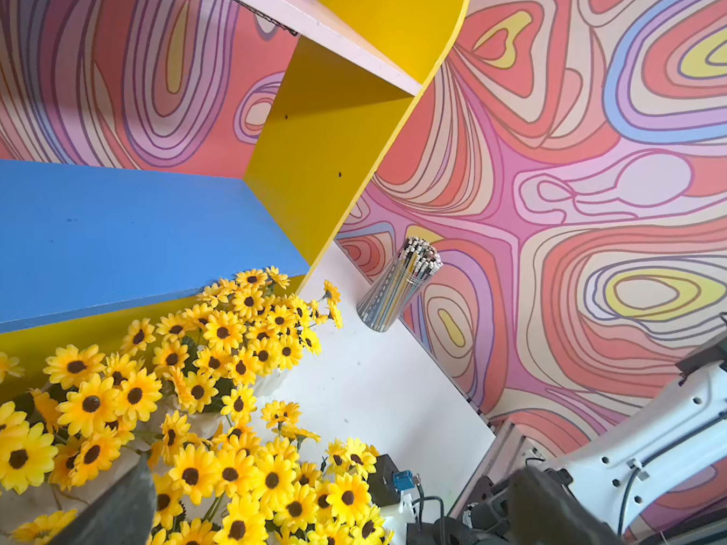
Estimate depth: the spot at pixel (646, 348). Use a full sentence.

The spot at pixel (646, 348) has a depth from the camera of 26.7 in.

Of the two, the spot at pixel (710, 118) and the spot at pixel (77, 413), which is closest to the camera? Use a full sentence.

Checking the spot at pixel (710, 118) against the spot at pixel (77, 413), the one with less depth is the spot at pixel (77, 413).

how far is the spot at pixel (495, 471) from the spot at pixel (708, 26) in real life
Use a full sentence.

The actual distance between the spot at pixel (708, 26) and the spot at pixel (495, 471) is close to 28.9 in.

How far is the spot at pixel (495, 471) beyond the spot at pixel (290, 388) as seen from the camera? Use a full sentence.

Behind the spot at pixel (290, 388), at a greater camera distance, sits the spot at pixel (495, 471), by 5.6 in.

